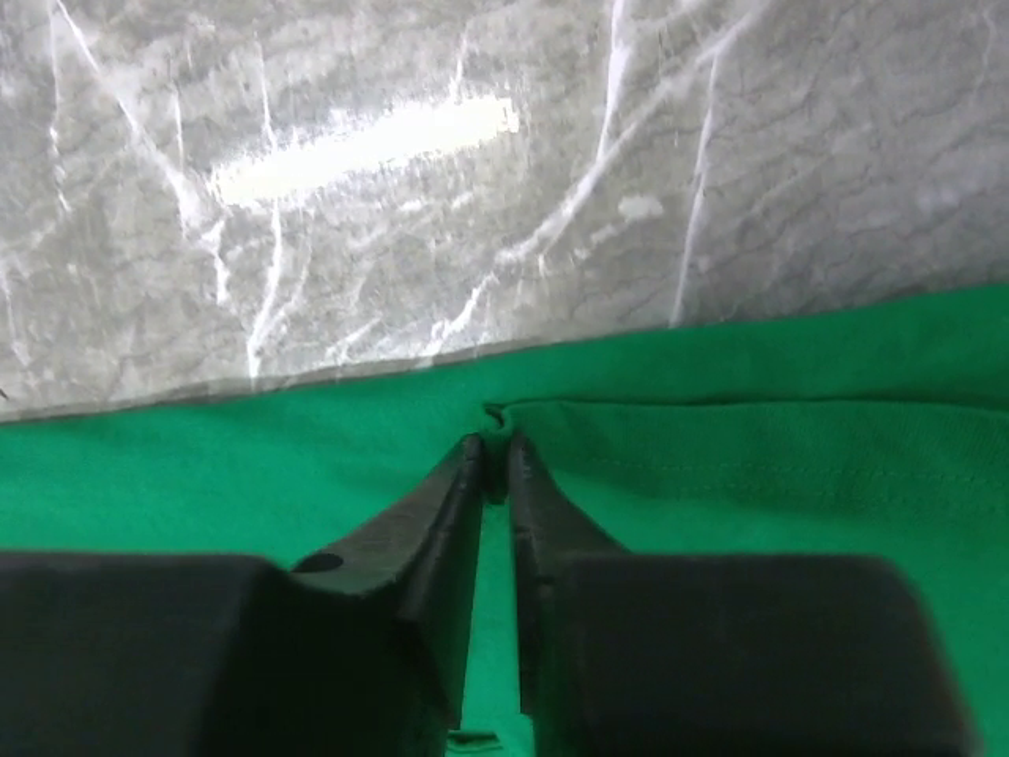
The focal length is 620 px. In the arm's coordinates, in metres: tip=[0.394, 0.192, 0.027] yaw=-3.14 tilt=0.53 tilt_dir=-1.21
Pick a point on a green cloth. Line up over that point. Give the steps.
Green cloth: pixel (842, 432)
Spot straight below the gripper: (502, 438)
Offset right in the image ≈ 0.078 m
Offset up in the image ≈ 0.009 m
Image right, in the arm's axes = (cos(yaw), sin(yaw)) = (cos(-3.14), sin(-3.14)) = (-1.000, -0.002)
Image up, in the arm's axes = (-sin(yaw), cos(yaw)) = (0.002, -1.000)
Move = offset right × image right + offset up × image up = 0.078 × (-1.000, -0.002) + 0.009 × (0.002, -1.000) = (-0.078, -0.009) m
Target = tip + move = (0.394, 0.192) + (-0.078, -0.009) = (0.316, 0.183) m
Length of the move = √((-0.078)² + (-0.009)²) = 0.079 m
Lined up before the move (within 0.02 m)? 0.079 ≥ 0.02, so no
